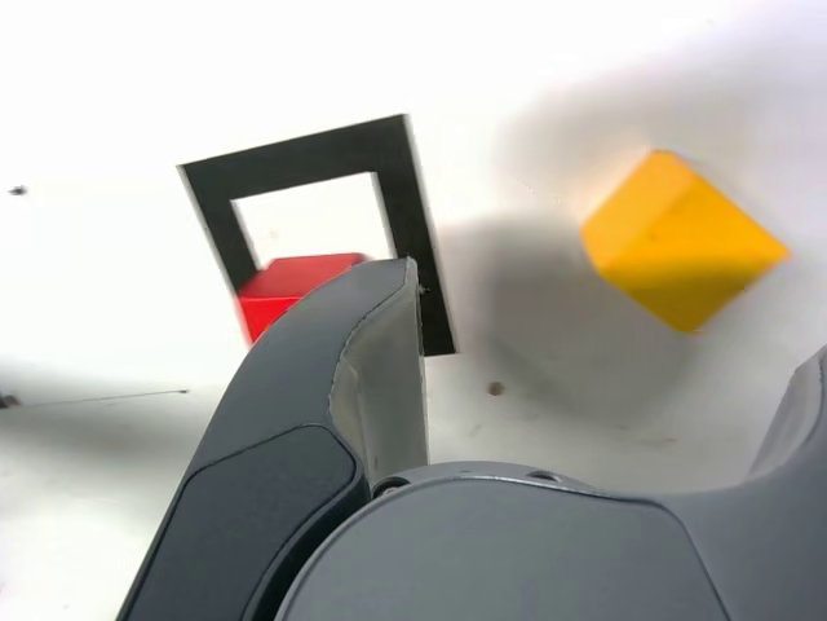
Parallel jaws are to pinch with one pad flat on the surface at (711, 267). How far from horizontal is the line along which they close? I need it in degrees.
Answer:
89
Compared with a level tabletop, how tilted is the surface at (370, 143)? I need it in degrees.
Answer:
1
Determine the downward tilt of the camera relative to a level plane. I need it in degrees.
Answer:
60
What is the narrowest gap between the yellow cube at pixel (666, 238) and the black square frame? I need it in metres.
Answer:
0.058
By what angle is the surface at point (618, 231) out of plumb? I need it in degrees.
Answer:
0
